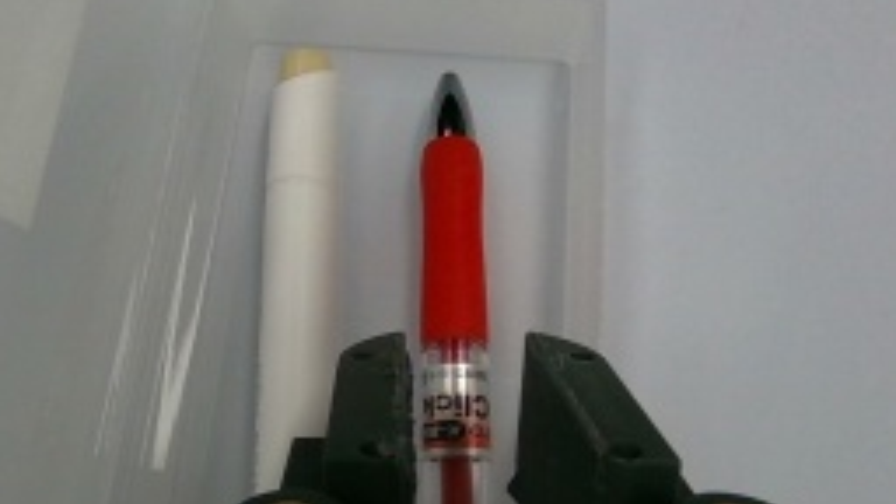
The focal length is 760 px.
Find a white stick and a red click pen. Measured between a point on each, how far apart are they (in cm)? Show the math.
White stick: at (295, 260), depth: about 13.2 cm
Red click pen: at (453, 260), depth: about 11.9 cm
Gap across the image: about 2.6 cm
Depth gap = 13.2 - 11.9 = 1.3 cm
Distance = sqrt(gap across the image^2 + depth gap^2) = sqrt(2.6^2 + 1.3^2) = 2.9 cm
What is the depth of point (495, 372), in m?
0.135
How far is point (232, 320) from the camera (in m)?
0.143
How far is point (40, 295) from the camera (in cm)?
14.5
